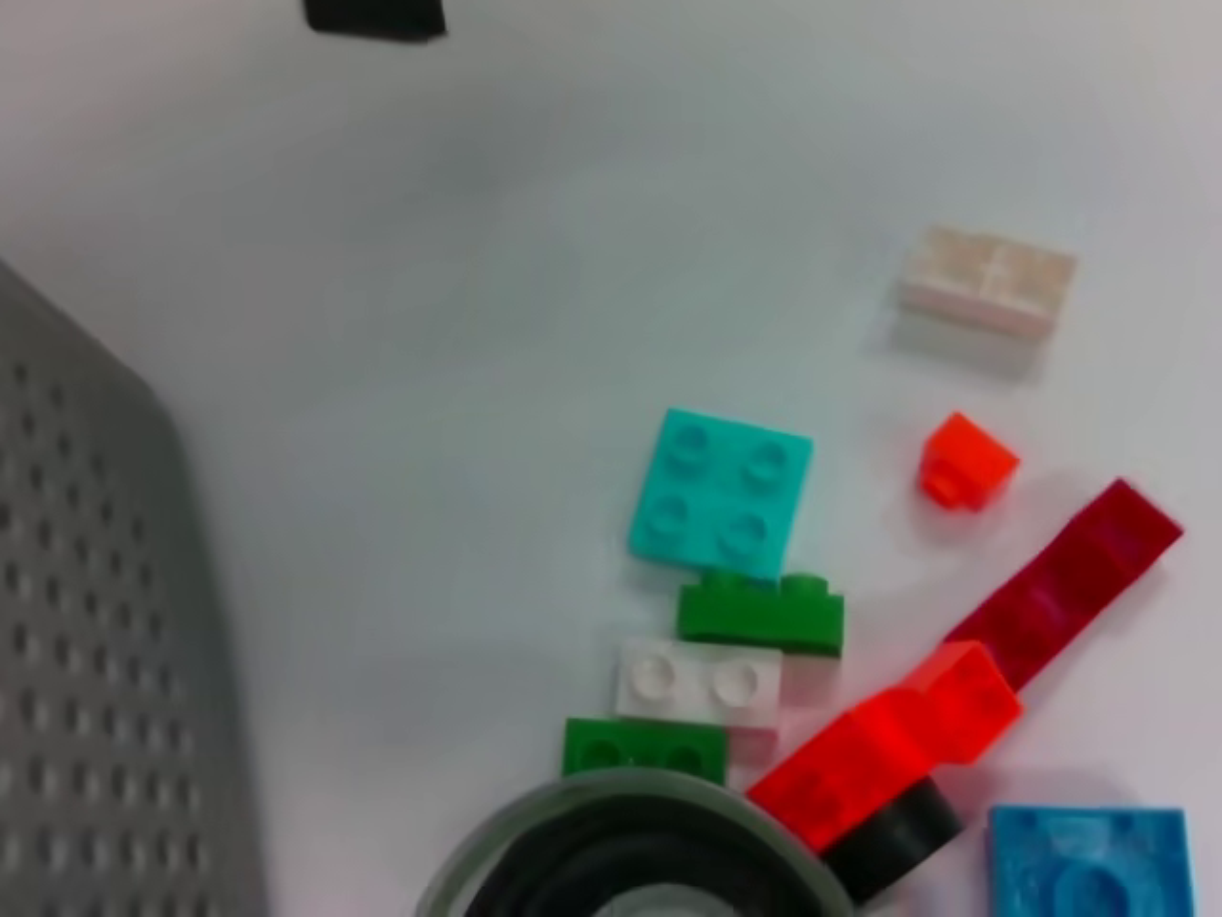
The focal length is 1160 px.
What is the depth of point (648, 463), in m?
0.244
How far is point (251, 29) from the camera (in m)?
0.296
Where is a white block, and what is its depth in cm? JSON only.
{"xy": [690, 682], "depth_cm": 22.0}
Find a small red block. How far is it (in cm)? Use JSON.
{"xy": [969, 467], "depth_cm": 22.0}
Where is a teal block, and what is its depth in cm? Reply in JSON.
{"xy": [722, 486], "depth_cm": 23.1}
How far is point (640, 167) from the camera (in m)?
0.267
